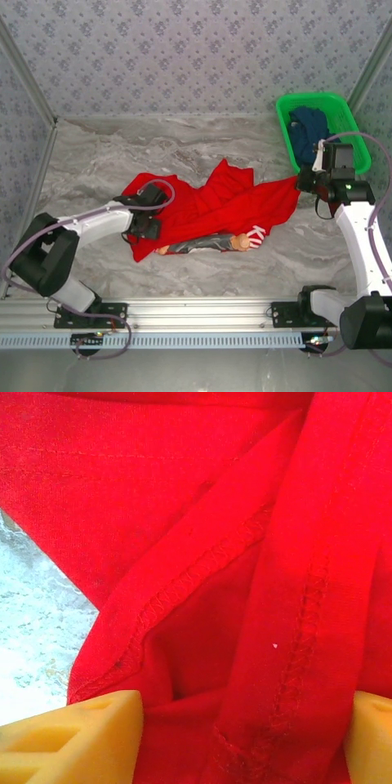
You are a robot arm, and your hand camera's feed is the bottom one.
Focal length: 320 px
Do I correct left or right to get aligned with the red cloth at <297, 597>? right
